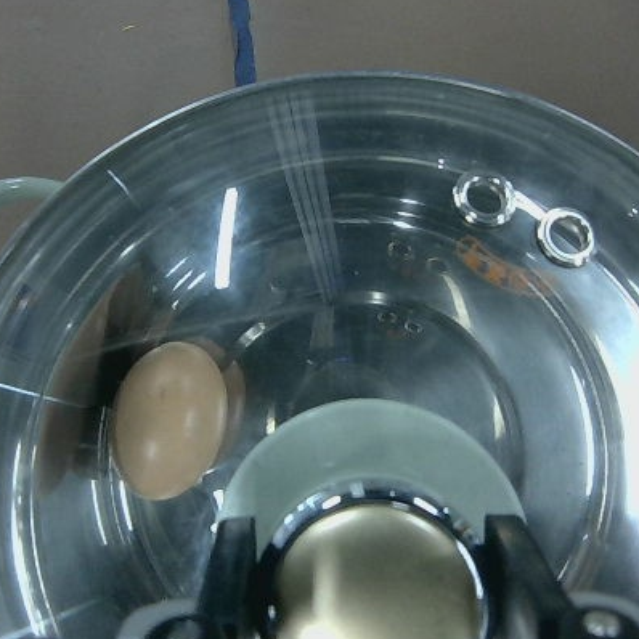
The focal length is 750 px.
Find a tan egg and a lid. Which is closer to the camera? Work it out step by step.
Tan egg: pixel (172, 397), depth ≈ 26.1 cm
Lid: pixel (443, 248), depth ≈ 23.4 cm
Compare the depths: 23.4 < 26.1
Closer: lid
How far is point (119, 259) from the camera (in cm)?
22.1
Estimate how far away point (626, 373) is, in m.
0.23
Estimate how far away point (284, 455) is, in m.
0.16
